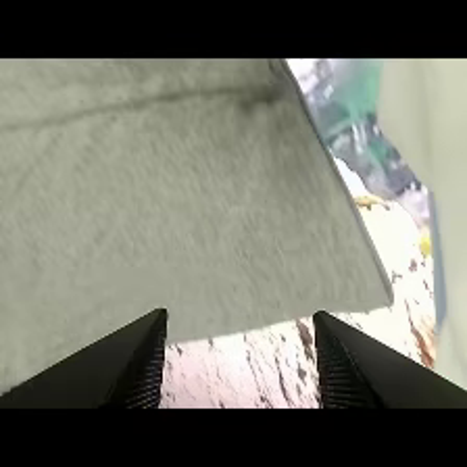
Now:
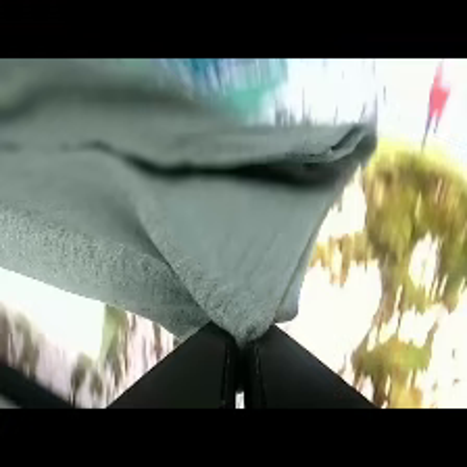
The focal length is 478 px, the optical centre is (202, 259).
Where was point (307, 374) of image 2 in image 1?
on the gripper
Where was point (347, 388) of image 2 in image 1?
on the gripper
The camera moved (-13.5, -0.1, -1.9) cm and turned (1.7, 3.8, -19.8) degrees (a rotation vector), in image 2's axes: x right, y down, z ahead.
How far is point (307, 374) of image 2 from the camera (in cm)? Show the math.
Match in image 1: it moves with the camera, so can't triangulate
Estimated depth ≈ 12.1 cm
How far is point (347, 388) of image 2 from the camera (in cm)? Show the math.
Match in image 1: it moves with the camera, so can't triangulate
Estimated depth ≈ 11.1 cm
